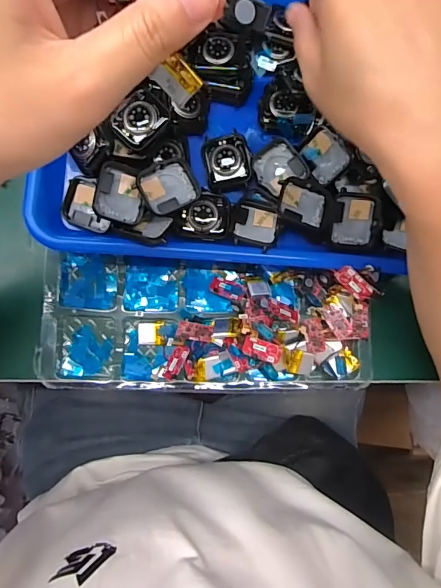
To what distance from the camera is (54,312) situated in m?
0.321

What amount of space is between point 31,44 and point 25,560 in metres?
0.292

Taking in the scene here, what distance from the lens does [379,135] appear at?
0.204m

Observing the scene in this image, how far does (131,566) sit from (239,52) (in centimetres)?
35.8

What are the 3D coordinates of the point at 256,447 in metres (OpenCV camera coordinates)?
(0.038, 0.161, 0.441)

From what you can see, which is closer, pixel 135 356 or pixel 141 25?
pixel 141 25

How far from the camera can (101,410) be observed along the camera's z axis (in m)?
0.510

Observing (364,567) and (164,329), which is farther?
(164,329)

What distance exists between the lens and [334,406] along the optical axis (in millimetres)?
544

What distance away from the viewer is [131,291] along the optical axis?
1.092 ft

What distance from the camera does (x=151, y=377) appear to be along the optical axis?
330 millimetres

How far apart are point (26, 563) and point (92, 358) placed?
13.8cm

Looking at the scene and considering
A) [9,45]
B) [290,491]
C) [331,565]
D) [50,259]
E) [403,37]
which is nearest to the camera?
[9,45]

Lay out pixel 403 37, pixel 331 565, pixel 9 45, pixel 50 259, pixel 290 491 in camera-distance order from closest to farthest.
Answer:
pixel 9 45 → pixel 403 37 → pixel 331 565 → pixel 50 259 → pixel 290 491

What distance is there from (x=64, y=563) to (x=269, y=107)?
343 mm

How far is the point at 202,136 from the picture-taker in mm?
335

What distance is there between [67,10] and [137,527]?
0.282m

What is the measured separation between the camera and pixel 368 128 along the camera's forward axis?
206 millimetres

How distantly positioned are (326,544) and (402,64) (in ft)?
0.951

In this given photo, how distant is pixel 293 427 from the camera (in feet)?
1.502

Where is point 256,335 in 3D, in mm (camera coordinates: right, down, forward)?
(28, 32, 322)

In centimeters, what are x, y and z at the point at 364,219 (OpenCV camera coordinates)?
(11.2, -5.8, 32.4)

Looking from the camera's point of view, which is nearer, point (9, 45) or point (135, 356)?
point (9, 45)
